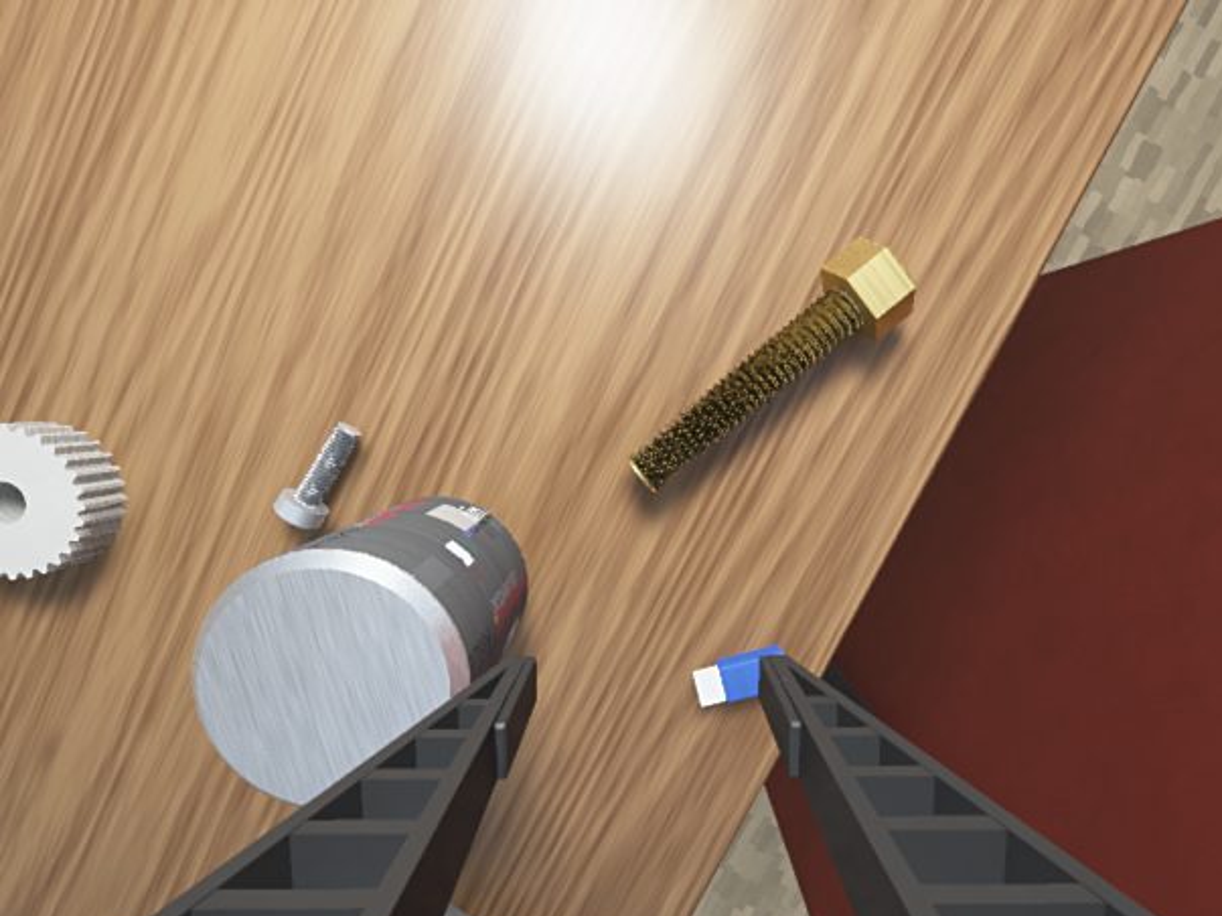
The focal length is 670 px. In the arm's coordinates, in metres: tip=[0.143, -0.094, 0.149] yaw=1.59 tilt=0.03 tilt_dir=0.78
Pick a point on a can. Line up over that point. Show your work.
Can: pixel (353, 641)
Where the gripper would land: (640, 541)
Error right in the image: about -0.076 m
Error up in the image: about -0.004 m
Image right, in the arm's axes = (cos(yaw), sin(yaw)) = (cos(1.59), sin(1.59)) = (-0.019, 1.000)
Image up, in the arm's axes = (-sin(yaw), cos(yaw)) = (-1.000, -0.019)
Move = error right * image right + error up * image up = -0.076 * (-0.019, 1.000) + (-0.004) * (-1.000, -0.019) = (0.005, -0.076) m
Target = tip + move = (0.143, -0.094) + (0.005, -0.076) = (0.148, -0.170) m
Length of the move = sqrt(0.005^2 + (-0.076)^2) = 0.076 m
Lined up to begin with (within 0.02 m)? 0.076 >= 0.02, so no
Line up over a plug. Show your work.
Plug: pixel (732, 677)
Where the gripper would land: (640, 541)
Error right in the image: about 0.038 m
Error up in the image: about -0.057 m
Image right, in the arm's axes = (cos(yaw), sin(yaw)) = (cos(1.59), sin(1.59)) = (-0.019, 1.000)
Image up, in the arm's axes = (-sin(yaw), cos(yaw)) = (-1.000, -0.019)
Move = error right * image right + error up * image up = 0.038 * (-0.019, 1.000) + (-0.057) * (-1.000, -0.019) = (0.056, 0.039) m
Target = tip + move = (0.143, -0.094) + (0.056, 0.039) = (0.199, -0.055) m
Length of the move = sqrt(0.056^2 + 0.039^2) = 0.068 m
Lined up to begin with (within 0.02 m)? 0.068 >= 0.02, so no
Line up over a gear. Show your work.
Gear: pixel (57, 499)
Where the gripper would land: (640, 541)
Error right in the image: about -0.223 m
Error up in the image: about 0.022 m
Image right, in the arm's axes = (cos(yaw), sin(yaw)) = (cos(1.59), sin(1.59)) = (-0.019, 1.000)
Image up, in the arm's axes = (-sin(yaw), cos(yaw)) = (-1.000, -0.019)
Move = error right * image right + error up * image up = -0.223 * (-0.019, 1.000) + 0.022 * (-1.000, -0.019) = (-0.018, -0.223) m
Target = tip + move = (0.143, -0.094) + (-0.018, -0.223) = (0.125, -0.317) m
Length of the move = sqrt((-0.018)^2 + (-0.223)^2) = 0.224 m
Lined up to begin with (within 0.02 m)? 0.224 >= 0.02, so no
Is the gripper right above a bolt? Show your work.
Bolt: pixel (848, 304)
Where the gripper would land: (640, 541)
Error right in the image: about 0.078 m
Error up in the image: about 0.094 m
Image right, in the arm's axes = (cos(yaw), sin(yaw)) = (cos(1.59), sin(1.59)) = (-0.019, 1.000)
Image up, in the arm's axes = (-sin(yaw), cos(yaw)) = (-1.000, -0.019)
Move = error right * image right + error up * image up = 0.078 * (-0.019, 1.000) + 0.094 * (-1.000, -0.019) = (-0.095, 0.076) m
Target = tip + move = (0.143, -0.094) + (-0.095, 0.076) = (0.048, -0.018) m
Length of the move = sqrt((-0.095)^2 + 0.076^2) = 0.122 m
Lined up (within 0.02 m)? 0.122 >= 0.02, so no
